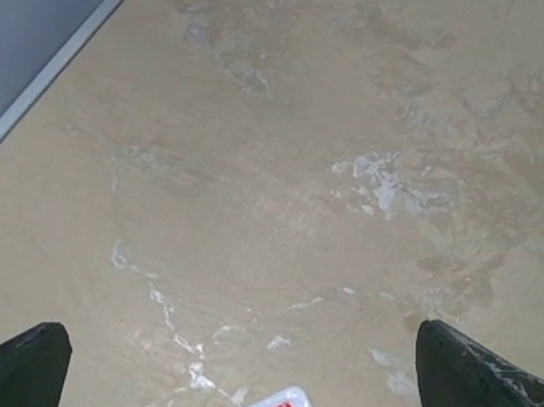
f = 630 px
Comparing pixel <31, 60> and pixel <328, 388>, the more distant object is pixel <31, 60>.
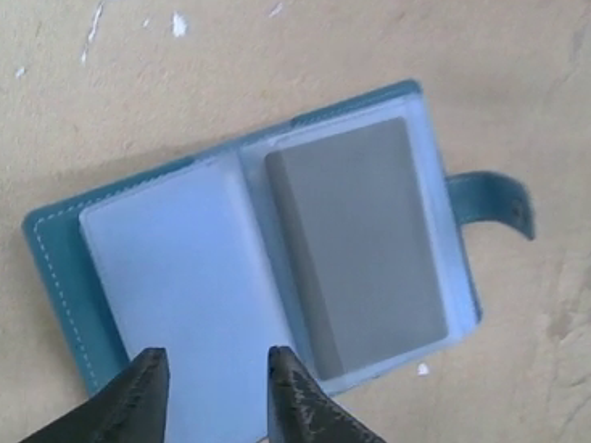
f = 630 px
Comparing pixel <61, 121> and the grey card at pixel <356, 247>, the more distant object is the grey card at pixel <356, 247>.
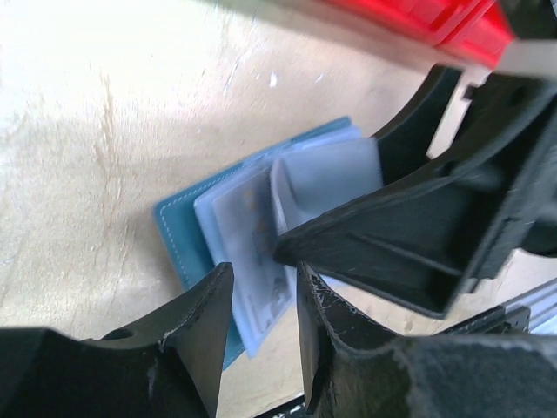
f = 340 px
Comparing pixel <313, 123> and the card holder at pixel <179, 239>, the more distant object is pixel <313, 123>.
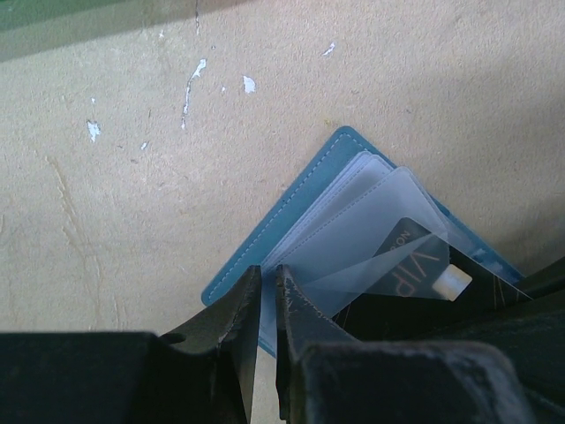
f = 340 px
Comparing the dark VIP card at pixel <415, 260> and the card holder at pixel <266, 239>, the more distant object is the card holder.
